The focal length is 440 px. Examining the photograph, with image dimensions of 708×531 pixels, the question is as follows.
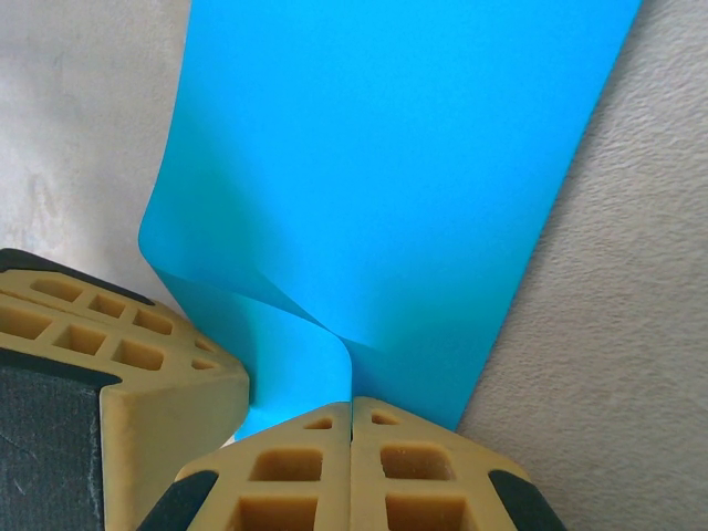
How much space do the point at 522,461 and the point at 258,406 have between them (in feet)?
0.223

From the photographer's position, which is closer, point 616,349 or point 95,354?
point 616,349

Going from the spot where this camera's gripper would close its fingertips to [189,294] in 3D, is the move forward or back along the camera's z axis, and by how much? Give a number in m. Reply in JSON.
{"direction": "forward", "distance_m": 0.032}

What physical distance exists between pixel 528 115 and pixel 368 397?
0.202 ft

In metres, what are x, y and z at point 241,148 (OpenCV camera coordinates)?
(-0.026, -0.027, 0.104)

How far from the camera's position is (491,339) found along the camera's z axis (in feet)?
0.242

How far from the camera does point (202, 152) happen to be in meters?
0.113

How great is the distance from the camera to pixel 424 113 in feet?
0.244

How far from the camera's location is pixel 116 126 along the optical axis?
14.1 cm

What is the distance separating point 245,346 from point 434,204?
65mm

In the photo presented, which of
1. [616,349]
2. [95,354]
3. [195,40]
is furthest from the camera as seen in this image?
[195,40]

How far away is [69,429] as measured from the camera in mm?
78

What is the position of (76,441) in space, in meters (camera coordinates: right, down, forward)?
(-0.050, 0.033, 0.079)

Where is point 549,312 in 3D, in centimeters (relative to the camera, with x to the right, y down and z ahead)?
(3.1, 0.8, 6.8)

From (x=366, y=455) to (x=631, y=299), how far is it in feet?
0.149

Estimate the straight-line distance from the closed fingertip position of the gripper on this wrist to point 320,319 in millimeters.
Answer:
23

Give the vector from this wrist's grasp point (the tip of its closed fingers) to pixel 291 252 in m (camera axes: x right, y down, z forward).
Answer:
(-0.014, -0.036, 0.006)

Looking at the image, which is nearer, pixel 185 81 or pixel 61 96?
pixel 185 81

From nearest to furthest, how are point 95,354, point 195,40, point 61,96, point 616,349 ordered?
point 616,349 → point 95,354 → point 195,40 → point 61,96

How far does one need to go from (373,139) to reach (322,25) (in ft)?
0.083

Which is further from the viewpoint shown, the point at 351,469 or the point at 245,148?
the point at 245,148

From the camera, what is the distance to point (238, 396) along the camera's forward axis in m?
0.109

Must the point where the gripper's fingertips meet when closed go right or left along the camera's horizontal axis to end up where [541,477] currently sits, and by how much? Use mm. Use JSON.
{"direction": "right", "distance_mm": 31}

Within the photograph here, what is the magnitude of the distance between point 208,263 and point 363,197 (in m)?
0.056

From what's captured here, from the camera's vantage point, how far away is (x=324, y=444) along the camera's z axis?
0.236 feet

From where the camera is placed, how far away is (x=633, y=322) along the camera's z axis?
0.201 ft

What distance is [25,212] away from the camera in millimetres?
204
